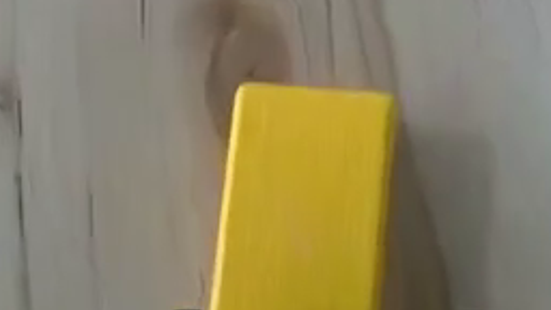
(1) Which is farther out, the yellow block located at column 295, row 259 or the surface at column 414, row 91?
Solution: the surface at column 414, row 91
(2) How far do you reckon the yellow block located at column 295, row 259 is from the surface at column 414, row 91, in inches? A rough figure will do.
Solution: 2 inches
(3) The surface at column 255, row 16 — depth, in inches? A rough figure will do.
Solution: 6 inches
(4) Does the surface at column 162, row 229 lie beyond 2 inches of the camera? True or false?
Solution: true
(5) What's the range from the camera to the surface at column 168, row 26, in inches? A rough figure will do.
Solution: 6 inches
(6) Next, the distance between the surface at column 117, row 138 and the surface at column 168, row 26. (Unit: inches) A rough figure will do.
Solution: 1 inch
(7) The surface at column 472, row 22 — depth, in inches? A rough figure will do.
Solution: 6 inches
